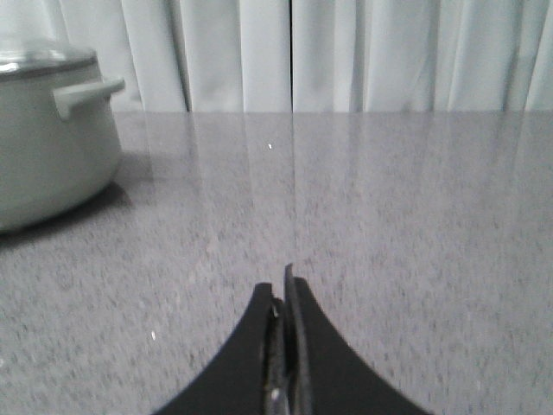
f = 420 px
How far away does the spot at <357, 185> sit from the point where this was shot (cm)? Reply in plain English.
The distance from the camera to the spot at <357, 185> is 45.8 centimeters.

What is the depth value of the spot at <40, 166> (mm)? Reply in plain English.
Measured from the camera, the spot at <40, 166> is 359 millimeters away.

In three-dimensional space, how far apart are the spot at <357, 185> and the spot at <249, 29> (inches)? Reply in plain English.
The distance of the spot at <357, 185> from the spot at <249, 29> is about 15.9 inches.

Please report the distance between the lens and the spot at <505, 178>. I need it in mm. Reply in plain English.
The distance between the lens and the spot at <505, 178> is 457 millimeters.

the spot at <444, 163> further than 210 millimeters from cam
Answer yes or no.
Yes

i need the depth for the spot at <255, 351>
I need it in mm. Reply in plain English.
The estimated depth of the spot at <255, 351> from the camera is 79 millimeters.

